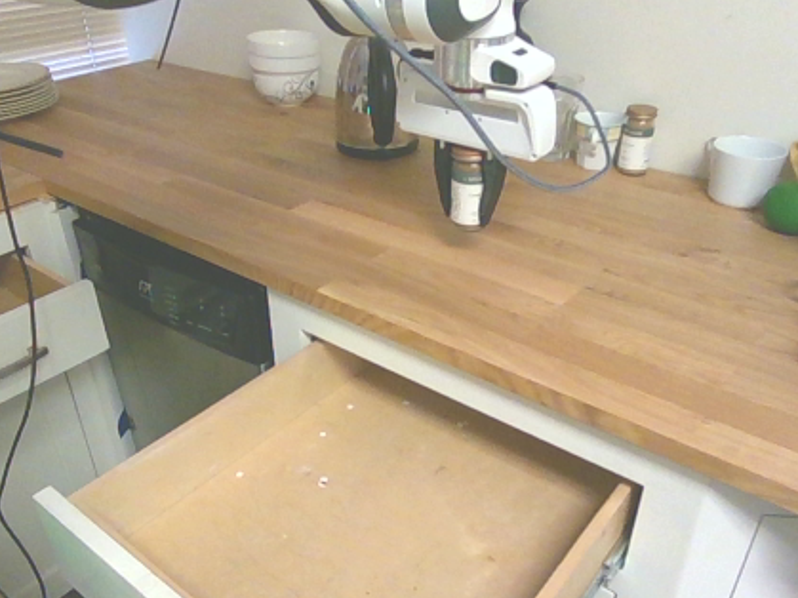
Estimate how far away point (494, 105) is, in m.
0.805
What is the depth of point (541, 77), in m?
0.764
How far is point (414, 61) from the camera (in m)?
0.864
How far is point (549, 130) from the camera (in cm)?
78.9
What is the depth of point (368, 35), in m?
0.747
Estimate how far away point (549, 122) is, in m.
0.785
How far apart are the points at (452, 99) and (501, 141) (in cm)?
7.7
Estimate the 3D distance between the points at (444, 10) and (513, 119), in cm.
16.4
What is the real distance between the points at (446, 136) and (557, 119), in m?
0.130
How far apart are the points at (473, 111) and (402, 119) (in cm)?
10.3
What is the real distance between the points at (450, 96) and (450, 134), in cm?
4.3
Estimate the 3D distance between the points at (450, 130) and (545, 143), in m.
0.119
